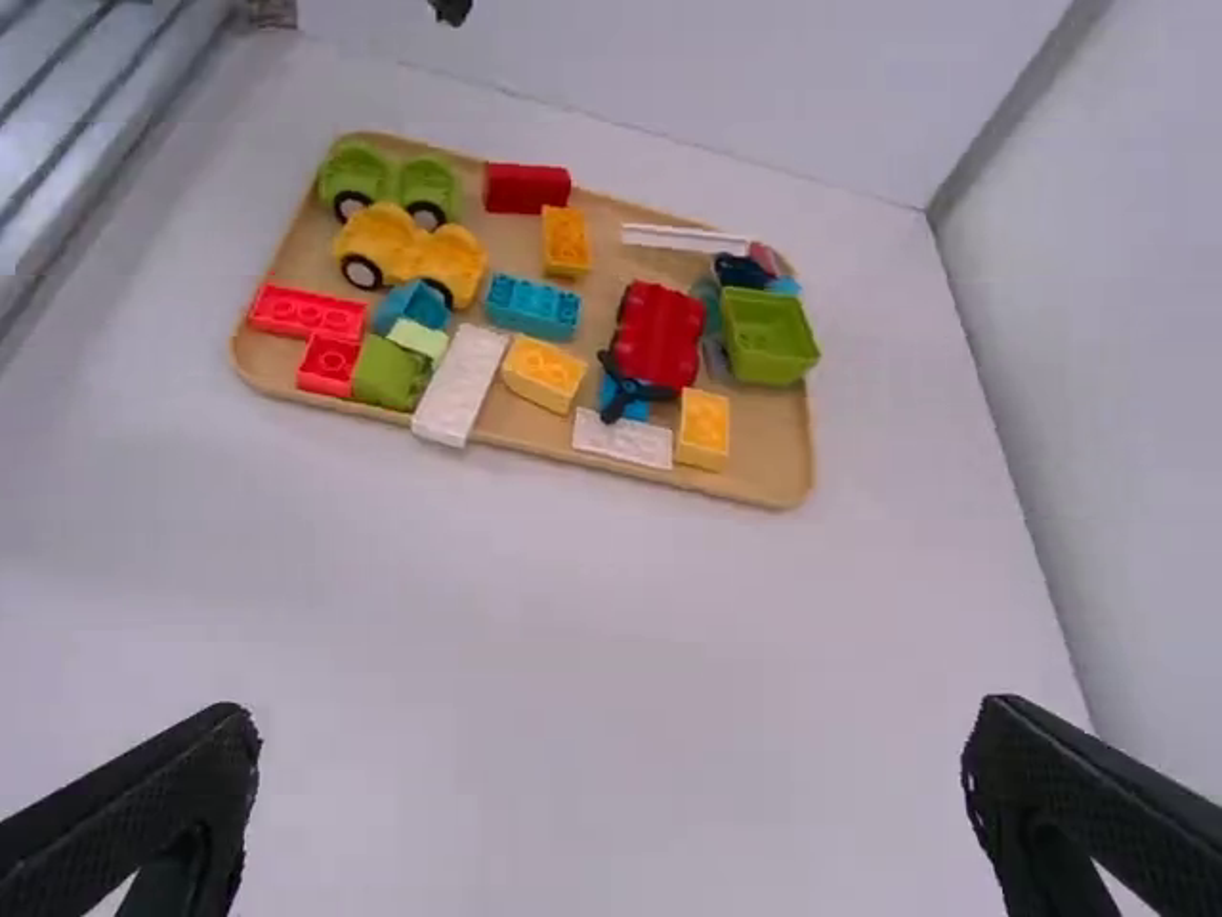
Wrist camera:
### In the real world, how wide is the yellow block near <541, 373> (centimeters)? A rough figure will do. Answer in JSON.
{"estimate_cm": 5}

